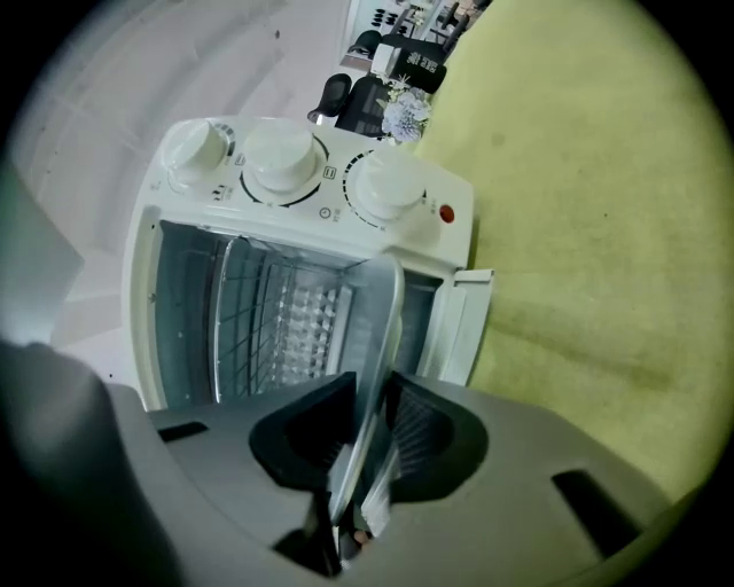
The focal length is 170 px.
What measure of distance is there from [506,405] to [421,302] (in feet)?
0.291

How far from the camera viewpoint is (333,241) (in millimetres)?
97

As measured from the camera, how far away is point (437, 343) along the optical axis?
0.117 meters

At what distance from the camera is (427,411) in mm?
66

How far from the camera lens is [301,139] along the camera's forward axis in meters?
0.071

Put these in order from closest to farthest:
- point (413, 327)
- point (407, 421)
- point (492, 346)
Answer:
point (407, 421) → point (492, 346) → point (413, 327)

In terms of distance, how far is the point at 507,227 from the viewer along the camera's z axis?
0.344ft

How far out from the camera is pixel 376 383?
93mm

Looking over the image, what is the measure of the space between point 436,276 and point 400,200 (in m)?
0.060

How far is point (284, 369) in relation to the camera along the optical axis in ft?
1.094

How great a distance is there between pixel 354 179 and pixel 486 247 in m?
0.113

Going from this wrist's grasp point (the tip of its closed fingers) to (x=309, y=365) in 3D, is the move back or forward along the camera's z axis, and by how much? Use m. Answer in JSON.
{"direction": "forward", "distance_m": 0.238}

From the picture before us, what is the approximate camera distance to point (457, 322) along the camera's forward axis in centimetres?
10.4

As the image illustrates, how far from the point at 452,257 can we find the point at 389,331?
6.6 centimetres

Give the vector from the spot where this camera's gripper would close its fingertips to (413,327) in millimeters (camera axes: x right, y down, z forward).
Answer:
(42, -24, 26)

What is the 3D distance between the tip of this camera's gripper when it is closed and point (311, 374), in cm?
29.8

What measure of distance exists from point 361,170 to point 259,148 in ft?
0.184

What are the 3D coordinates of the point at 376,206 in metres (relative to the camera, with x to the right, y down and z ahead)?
(0.004, -0.045, 0.090)

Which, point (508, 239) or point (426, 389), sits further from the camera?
point (508, 239)

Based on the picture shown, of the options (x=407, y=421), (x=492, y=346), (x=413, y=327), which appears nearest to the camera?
(x=407, y=421)

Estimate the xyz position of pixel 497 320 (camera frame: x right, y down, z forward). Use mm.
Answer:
(88, 21, 103)

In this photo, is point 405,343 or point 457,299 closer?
point 457,299

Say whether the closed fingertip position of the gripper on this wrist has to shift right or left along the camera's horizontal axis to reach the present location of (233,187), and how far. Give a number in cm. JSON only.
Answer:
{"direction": "left", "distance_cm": 7.0}

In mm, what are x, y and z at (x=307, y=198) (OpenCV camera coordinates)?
(-34, -50, 86)

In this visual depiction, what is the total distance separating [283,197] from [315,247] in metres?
0.034

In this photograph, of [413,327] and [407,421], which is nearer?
[407,421]

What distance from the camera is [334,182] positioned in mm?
88
